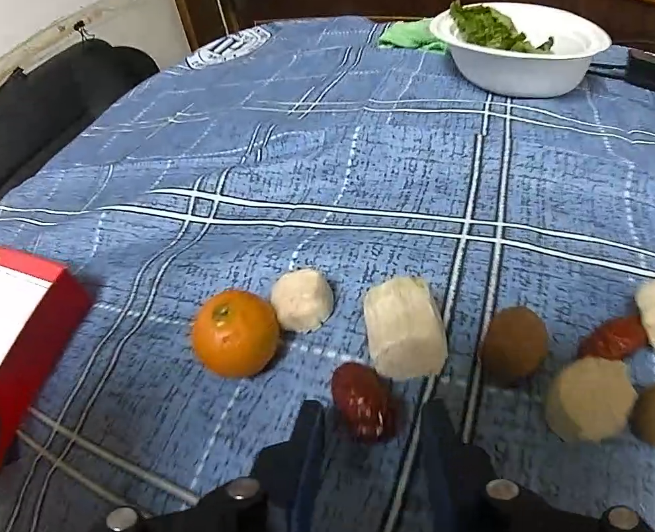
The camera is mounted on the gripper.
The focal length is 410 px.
Find a blue checked tablecloth and give the pixel. Answer "null" if you can't see it.

440,174

I'm trying to tell which is farther from the camera, pixel 138,517 or pixel 633,225.

Pixel 633,225

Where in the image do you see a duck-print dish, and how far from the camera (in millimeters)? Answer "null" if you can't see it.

null

Estimate depth: the red date at 364,405. Answer "null" if you can't see it.

About 115 millimeters

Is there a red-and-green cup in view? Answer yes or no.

No

